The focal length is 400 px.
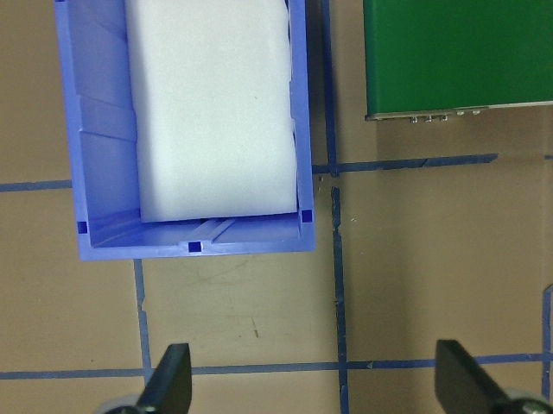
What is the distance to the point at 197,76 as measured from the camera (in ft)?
1.386

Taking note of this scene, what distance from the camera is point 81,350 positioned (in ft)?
1.634

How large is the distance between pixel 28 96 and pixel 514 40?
52.2 cm

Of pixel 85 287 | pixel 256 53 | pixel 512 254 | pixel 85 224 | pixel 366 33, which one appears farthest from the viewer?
pixel 85 287

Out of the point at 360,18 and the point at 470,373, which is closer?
the point at 470,373

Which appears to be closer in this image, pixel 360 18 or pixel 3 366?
pixel 360 18

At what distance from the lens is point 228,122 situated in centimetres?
42.5

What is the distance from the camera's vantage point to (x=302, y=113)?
32.1cm

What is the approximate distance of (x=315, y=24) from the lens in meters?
0.442

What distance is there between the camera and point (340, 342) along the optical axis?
18.85 inches

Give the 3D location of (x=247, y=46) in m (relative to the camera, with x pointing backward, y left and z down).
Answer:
(-0.418, 0.034, -0.169)

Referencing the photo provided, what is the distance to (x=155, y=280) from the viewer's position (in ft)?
1.584

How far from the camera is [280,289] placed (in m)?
0.476

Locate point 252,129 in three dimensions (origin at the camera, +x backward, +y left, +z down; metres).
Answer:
(-0.425, 0.029, -0.083)

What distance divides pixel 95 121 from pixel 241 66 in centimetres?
15.7

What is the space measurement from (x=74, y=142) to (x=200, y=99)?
0.141 m

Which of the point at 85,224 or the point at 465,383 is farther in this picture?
the point at 85,224

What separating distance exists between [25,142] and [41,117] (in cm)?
3.6

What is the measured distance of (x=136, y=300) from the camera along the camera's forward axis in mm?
487

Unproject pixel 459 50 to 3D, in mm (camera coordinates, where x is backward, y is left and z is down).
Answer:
(-370, -166, -146)

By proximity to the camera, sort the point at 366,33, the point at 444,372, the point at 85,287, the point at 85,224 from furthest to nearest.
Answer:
the point at 85,287, the point at 366,33, the point at 85,224, the point at 444,372

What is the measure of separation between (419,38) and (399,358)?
354 millimetres

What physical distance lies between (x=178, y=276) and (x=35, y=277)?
0.586 ft
